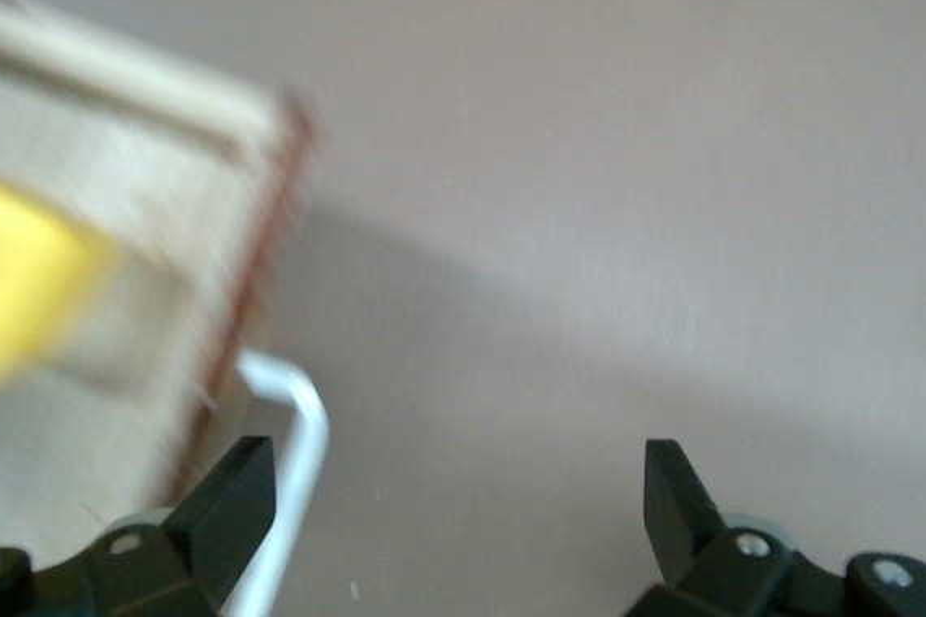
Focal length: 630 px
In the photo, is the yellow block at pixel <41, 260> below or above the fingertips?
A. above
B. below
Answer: A
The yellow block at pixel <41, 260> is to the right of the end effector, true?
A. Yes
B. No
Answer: B
